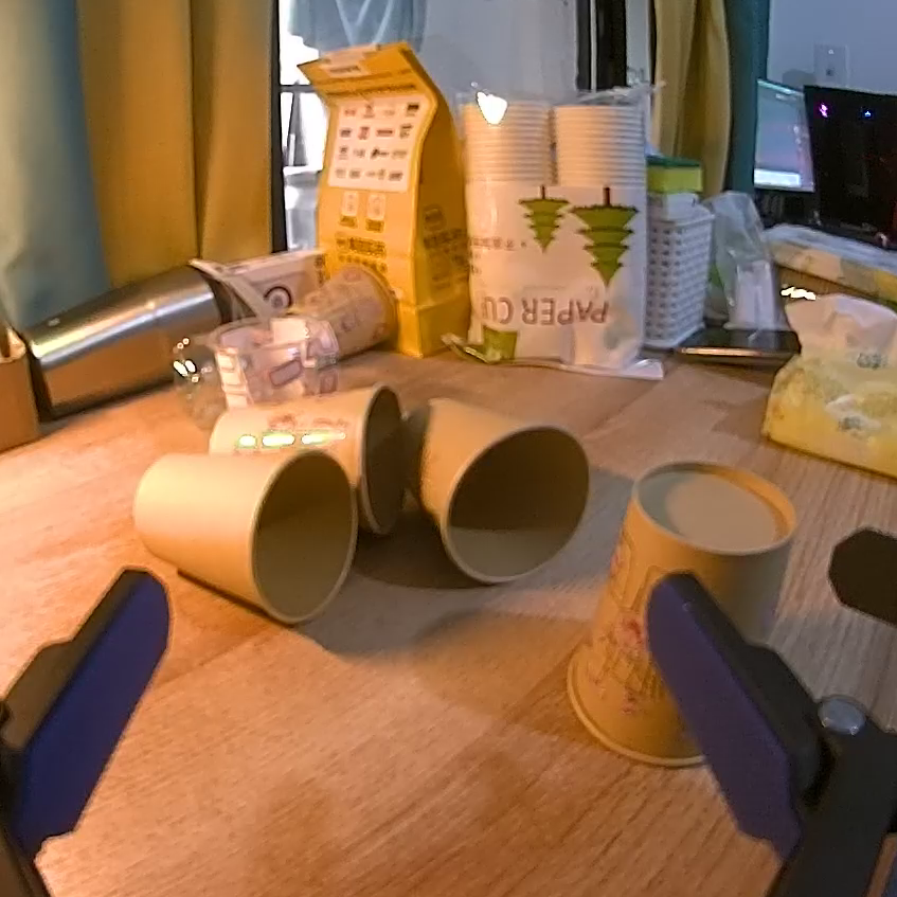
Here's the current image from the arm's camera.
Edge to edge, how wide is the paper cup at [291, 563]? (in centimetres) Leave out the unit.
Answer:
5.6
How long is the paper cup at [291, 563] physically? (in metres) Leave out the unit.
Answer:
0.093
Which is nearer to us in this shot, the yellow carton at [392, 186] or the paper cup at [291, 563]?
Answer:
paper cup
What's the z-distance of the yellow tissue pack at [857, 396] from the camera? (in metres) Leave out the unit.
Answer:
0.340
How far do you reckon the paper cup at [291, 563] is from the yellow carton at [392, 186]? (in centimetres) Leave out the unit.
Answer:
33.8
